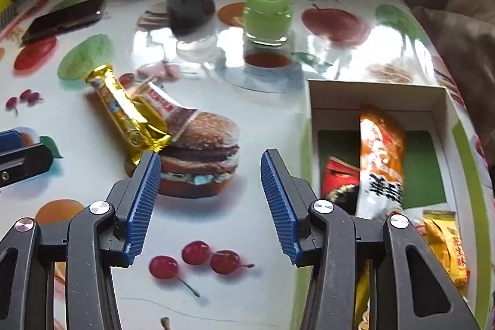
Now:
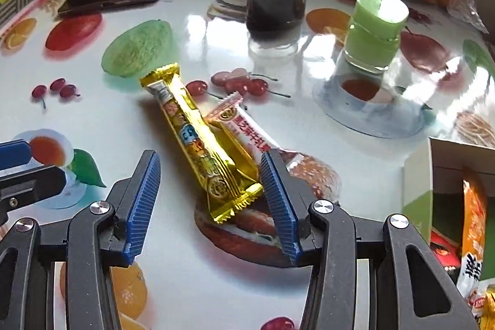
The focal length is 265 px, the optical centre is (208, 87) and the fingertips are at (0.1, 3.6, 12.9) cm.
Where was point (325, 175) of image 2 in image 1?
[225, 126]
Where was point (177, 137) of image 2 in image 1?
[108, 110]
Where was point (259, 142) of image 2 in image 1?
[165, 105]
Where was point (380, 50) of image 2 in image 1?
[273, 25]
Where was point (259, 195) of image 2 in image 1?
[169, 143]
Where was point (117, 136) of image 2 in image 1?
[71, 122]
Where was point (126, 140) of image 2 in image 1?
[77, 124]
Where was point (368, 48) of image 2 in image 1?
[263, 26]
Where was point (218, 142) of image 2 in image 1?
[137, 109]
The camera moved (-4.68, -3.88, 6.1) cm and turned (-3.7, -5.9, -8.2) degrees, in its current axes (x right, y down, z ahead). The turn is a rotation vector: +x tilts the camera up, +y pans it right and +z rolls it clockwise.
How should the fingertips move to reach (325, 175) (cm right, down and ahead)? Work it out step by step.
Same point in image 1: (225, 126)
Lens distortion: too large to triangulate
Depth by eye ≈ 16.3 cm
Right of the camera ≈ 8.1 cm
Down from the camera ≈ 6.1 cm
From the fingertips = (right, down, depth) - fingertips = (8.1, 6.1, 16.3) - (0.1, 3.6, 12.9) = (8.0, 2.5, 3.4) cm
Is that point where the fingertips would close? no
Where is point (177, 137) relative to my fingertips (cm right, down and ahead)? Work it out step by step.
Same point in image 1: (108, 110)
Lens distortion: small
With the camera's turn undone = (108, 110) rotated by (3.7, 5.9, 8.2) degrees = (137, 80)
Parallax in y = 80 - 137 = -57 px
Pixels from centre = 80 - 87 = -7 px
Depth = (focal length * move down - pixels from centre * move ahead) / parallax = (265 * (-3.88) - (-7) * 6.1) / (-57) = (-1028.2 - (-42.7)) / (-57) = -985.5 / (-57) = 17.3 cm
Right of the camera = (x - centre x) * depth / focal length = (177 - 208) * 17.3 / 265 = -2.0 cm
Down from the camera = (y - centre y) * depth / focal length = (137 - 87) * 17.3 / 265 = 3.3 cm
From the fingertips = (right, down, depth) - fingertips = (-2.0, 3.3, 17.3) - (0.1, 3.6, 12.9) = (-2.1, -0.3, 4.4) cm
Is that point where the fingertips would close? no
